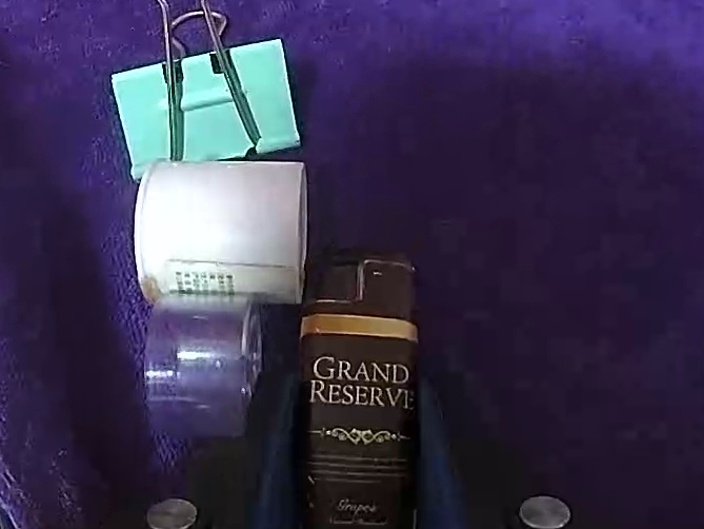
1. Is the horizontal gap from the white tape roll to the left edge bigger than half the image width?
no
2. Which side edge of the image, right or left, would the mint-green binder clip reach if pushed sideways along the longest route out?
right
